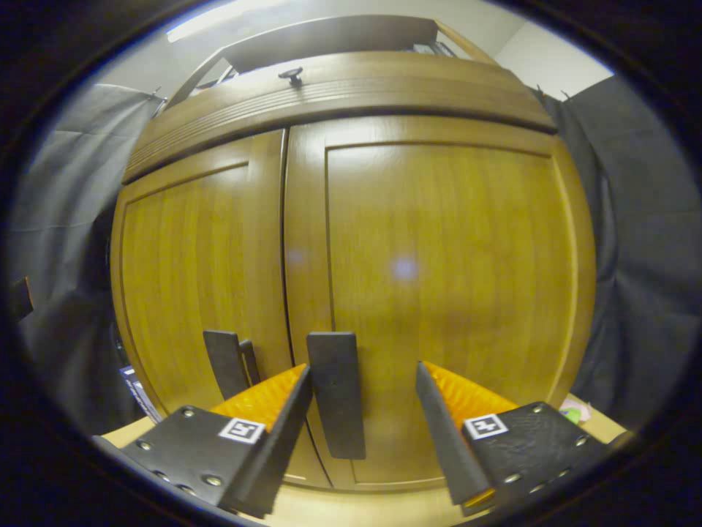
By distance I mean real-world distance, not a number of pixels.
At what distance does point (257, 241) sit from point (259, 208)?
29 mm

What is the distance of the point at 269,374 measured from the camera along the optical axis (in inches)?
6.33

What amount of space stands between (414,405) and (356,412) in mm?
53

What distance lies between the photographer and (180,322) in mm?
174

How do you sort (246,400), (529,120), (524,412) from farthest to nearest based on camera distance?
1. (529,120)
2. (246,400)
3. (524,412)

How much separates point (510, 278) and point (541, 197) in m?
0.08

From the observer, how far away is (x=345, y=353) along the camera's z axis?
0.14 m

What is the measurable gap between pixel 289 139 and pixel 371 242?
120mm

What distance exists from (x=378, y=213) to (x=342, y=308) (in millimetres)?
77

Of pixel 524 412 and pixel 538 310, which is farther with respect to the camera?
pixel 538 310

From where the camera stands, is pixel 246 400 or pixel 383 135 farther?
pixel 383 135

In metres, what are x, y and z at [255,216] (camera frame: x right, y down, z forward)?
(-0.073, -0.041, 0.165)

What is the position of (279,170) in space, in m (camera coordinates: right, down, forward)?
(-0.056, -0.082, 0.164)

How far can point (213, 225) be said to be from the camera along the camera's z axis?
17.0cm

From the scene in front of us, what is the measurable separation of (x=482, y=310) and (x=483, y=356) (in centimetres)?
4.2

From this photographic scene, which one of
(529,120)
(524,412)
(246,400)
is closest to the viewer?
(524,412)

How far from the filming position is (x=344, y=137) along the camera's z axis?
15.8 centimetres

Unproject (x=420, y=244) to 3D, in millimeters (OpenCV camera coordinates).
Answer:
(46, -15, 152)

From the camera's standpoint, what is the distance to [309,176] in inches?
6.33

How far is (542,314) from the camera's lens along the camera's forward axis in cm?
13.9

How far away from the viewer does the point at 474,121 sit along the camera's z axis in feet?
0.48

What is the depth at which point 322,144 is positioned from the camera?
0.16 m

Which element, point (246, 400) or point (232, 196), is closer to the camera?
point (246, 400)
